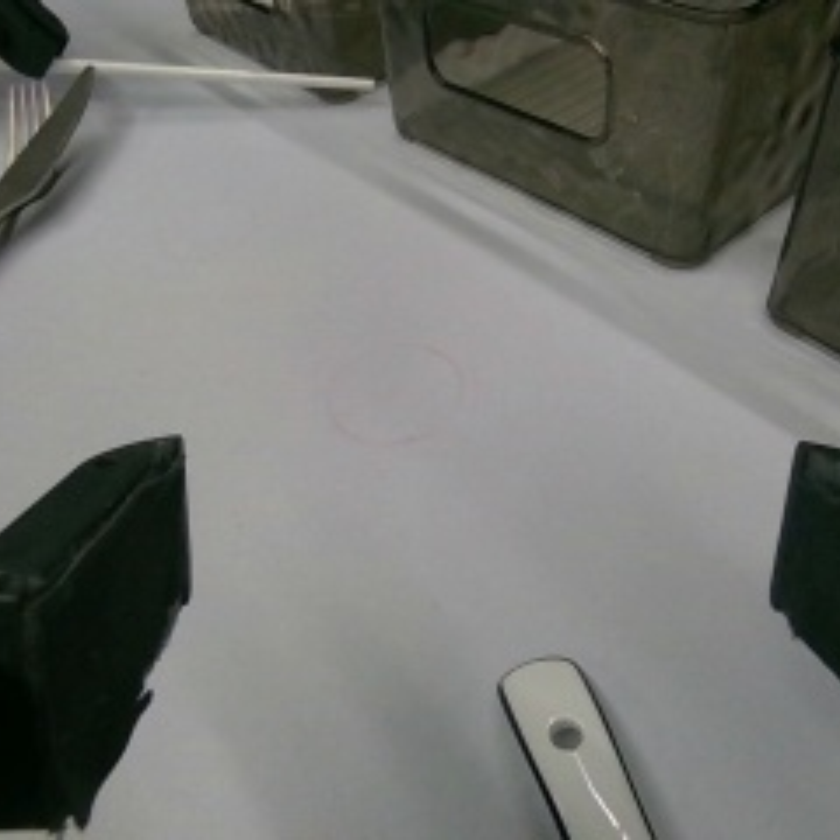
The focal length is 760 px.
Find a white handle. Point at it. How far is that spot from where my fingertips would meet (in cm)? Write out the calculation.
Where the fingertips would meet: pixel (465, 464), depth ≈ 11.2 cm
White handle: pixel (551, 708), depth ≈ 14.5 cm
Forward = object depth − fingertip depth = 14.5 − 11.2 = 3.3 cm
Right of the fingertips ≈ 1.9 cm
Down from the fingertips ≈ 4.9 cm
Straight-line distance = √(forward² + right² + down²) = √(3.3² + 1.9² + 4.9²) = 6.2 cm
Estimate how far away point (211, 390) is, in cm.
23.0
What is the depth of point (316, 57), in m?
0.34
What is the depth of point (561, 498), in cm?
18.6
